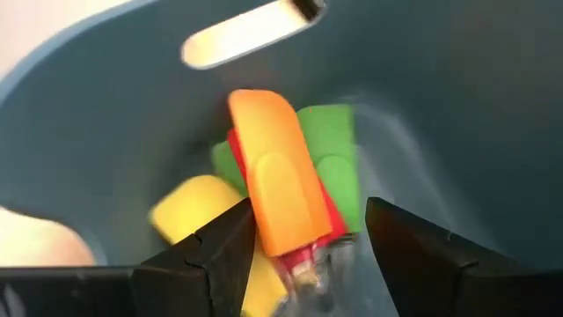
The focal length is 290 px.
For a straight-on approach to the teal bin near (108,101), shift the end effector 61 mm to the left and 43 mm up.
